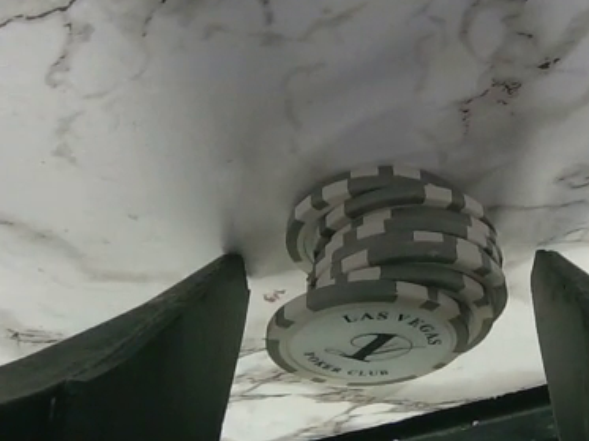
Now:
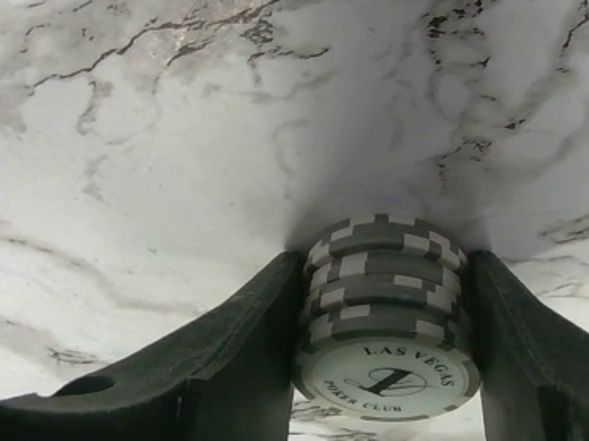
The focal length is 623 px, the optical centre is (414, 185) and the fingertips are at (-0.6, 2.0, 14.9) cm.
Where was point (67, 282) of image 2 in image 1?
[30, 256]
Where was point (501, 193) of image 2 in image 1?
[523, 138]
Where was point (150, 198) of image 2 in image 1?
[134, 158]
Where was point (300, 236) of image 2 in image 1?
[299, 192]
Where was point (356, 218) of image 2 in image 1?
[357, 171]
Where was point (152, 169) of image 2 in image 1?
[137, 126]
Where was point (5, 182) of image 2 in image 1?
out of view
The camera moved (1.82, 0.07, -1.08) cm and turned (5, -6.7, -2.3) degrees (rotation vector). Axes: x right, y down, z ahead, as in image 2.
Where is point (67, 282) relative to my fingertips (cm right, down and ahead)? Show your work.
In image 1: (30, 256)
Lens distortion: small
With the camera's turn undone = (30, 256) rotated by (-5, 6.7, 2.3) degrees = (117, 292)
Disparity in x = 117 − 67 = 50 px
Pixels from centre = 117 − 414 = -297 px
Depth = (focal length × move right − pixels from centre × move ahead) ÷ disparity = (623 × 1.82 − (-297) × (-1.08)) ÷ 50 = (1133.86 − 320.76) ÷ 50 = 813.1 ÷ 50 = 16.3 cm
Right of the camera ≈ -9.3 cm
Down from the camera ≈ 2.6 cm
Offset = (right, down, depth) − fingertips = (-9.3, 2.6, 16.3) − (-0.6, 2.0, 14.9) = (-8.7, 0.6, 1.4) cm
Between the fingers? no
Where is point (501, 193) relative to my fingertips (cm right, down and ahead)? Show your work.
In image 1: (523, 138)
Lens distortion: small
With the camera's turn undone = (523, 138) rotated by (-5, 6.7, 2.3) degrees = (600, 198)
Disparity in x = 600 − 501 = 99 px
Pixels from centre = 600 − 414 = 186 px
Depth = (focal length × move right − pixels from centre × move ahead) ÷ disparity = (623 × 1.82 − 186 × (-1.08)) ÷ 99 = (1133.86 − (-200.88)) ÷ 99 = 1334.74 ÷ 99 = 13.5 cm
Right of the camera = (x − centre x) × depth ÷ focal length = (501 − 414) × 13.5 ÷ 623 = 1.9 cm
Down from the camera = (y − centre y) × depth ÷ focal length = (193 − 185) × 13.5 ÷ 623 = 0.2 cm
Offset = (right, down, depth) − fingertips = (1.9, 0.2, 13.5) − (-0.6, 2.0, 14.9) = (2.5, -1.8, -1.4) cm
Between the fingers? no
